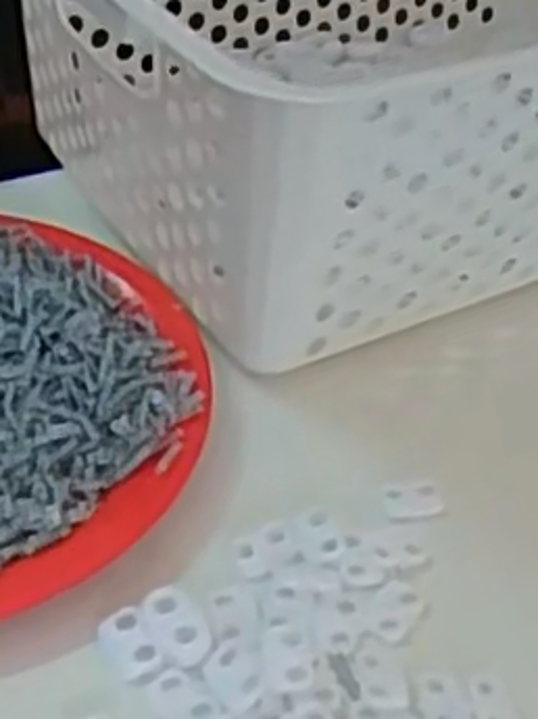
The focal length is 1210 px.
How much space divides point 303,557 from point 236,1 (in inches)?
10.61

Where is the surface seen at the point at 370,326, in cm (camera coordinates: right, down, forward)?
(3.3, -1.1, 39.1)

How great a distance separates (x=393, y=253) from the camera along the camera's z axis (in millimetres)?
368

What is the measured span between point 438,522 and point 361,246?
82 millimetres

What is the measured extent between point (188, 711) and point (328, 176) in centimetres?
13.8

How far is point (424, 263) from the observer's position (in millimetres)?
380

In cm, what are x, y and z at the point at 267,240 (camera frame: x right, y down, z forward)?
(0.0, -3.4, 34.5)

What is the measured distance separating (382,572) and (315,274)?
0.283 ft

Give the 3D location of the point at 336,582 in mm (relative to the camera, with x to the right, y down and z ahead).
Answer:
(18, 58, 331)

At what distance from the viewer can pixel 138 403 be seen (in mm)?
358

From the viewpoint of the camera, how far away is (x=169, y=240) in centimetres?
38.9

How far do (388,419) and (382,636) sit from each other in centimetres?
8.1

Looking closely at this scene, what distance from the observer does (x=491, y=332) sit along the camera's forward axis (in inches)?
16.50

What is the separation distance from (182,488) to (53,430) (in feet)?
0.14

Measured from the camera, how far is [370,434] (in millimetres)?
377

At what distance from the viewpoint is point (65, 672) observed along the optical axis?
308mm

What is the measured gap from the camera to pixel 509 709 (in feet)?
1.01

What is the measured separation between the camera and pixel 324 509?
349mm

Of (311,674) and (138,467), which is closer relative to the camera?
(311,674)
